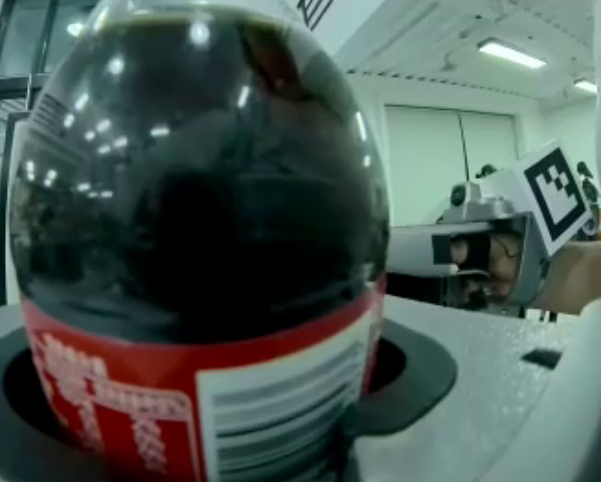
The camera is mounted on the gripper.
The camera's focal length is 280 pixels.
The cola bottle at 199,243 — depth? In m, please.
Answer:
Approximately 0.05m.
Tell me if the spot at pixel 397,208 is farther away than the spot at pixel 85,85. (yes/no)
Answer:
Yes.
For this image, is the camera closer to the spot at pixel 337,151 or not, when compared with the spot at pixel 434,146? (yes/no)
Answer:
Yes.
